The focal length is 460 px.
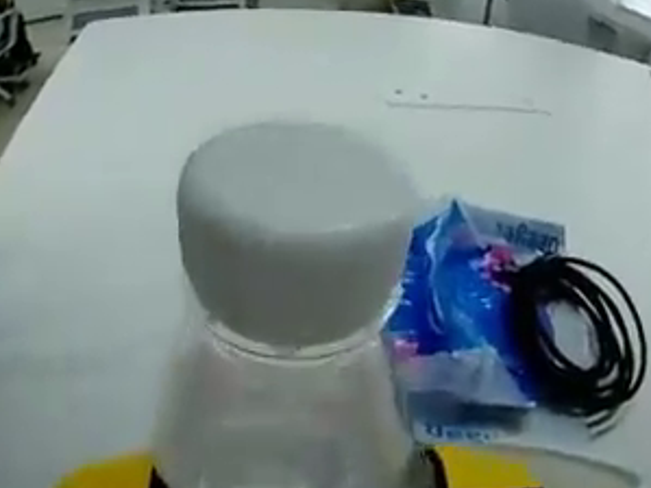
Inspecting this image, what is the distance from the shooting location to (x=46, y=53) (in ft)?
9.993

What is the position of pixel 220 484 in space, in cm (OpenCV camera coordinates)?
(-1.9, 4.5, 7.6)

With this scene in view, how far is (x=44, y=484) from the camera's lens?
0.554 ft

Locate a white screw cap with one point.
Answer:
[297,225]

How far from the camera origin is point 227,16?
2.867 feet

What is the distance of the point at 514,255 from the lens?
0.307 m

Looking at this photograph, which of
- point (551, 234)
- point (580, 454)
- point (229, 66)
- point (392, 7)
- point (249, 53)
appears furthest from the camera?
point (392, 7)

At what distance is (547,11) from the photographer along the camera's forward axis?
166.3cm

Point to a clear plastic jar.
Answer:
[279, 364]

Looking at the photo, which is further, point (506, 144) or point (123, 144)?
point (506, 144)

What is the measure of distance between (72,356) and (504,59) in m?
0.918

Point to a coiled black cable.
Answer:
(578, 336)

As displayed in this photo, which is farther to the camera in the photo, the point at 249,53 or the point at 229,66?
the point at 249,53

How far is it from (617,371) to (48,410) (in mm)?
337

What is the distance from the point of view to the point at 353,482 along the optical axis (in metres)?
0.078

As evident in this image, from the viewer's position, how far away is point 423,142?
1.565 ft

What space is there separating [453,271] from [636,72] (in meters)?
1.393

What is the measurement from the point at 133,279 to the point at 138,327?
4.2 cm

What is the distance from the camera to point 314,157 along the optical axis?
2.54 inches

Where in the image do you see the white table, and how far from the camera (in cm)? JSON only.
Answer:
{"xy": [240, 103], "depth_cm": 51.2}

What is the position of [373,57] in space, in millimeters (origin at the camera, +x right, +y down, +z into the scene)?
(81, -303, 706)
